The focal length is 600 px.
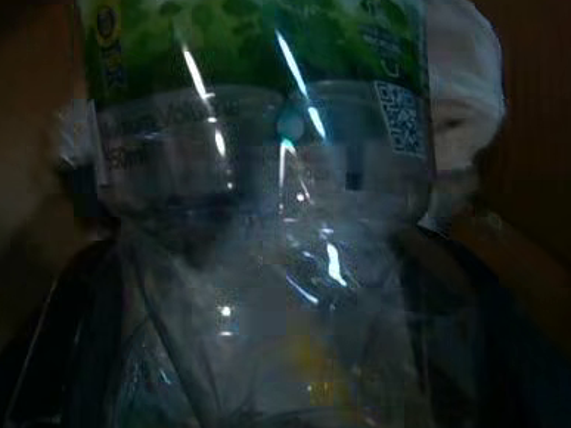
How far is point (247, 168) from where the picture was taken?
8.0cm

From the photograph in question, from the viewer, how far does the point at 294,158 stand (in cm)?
8.1

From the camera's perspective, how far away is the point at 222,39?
0.075 metres

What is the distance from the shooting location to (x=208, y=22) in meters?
0.075

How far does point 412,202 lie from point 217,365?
0.122 feet

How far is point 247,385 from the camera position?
86 mm

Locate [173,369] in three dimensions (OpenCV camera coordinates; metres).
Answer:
(-0.016, 0.022, 0.087)

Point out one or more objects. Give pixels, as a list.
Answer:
- clear plastic bottle (245, 112)

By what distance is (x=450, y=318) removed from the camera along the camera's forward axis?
8.9 centimetres

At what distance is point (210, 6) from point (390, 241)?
4.3cm

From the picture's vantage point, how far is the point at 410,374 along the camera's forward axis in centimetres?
8.8

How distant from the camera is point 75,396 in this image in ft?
0.235

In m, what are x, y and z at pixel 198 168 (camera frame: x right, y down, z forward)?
(-0.012, -0.006, 0.079)

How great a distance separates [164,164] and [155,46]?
16mm

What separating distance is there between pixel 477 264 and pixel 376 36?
3.8 centimetres
